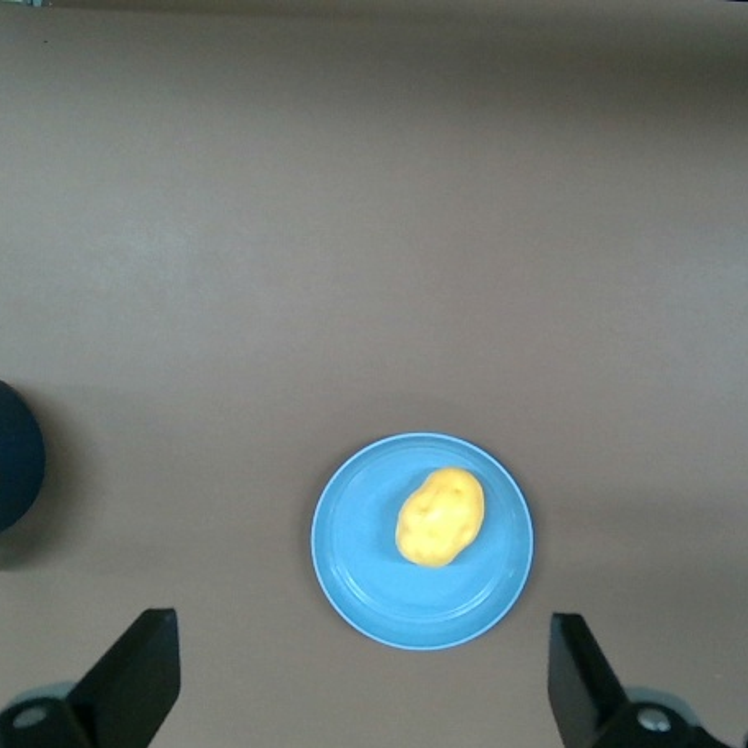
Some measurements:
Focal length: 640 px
[request] How wide must the gripper open to fit around the potato at <442, 515>?
[reply] 0.065 m
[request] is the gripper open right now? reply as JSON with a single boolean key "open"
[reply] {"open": true}
[request] How far back from the lens is the plate at <376, 591>?
[reply] That's 0.590 m.
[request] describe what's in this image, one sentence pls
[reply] A yellow, potato-like object sits on a round blue plate on a plain greyish-beige surface, with two black gripper fingers at the bottom corners and part of a dark blue rounded object at the left edge.
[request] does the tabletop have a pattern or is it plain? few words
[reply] plain, no obvious pattern
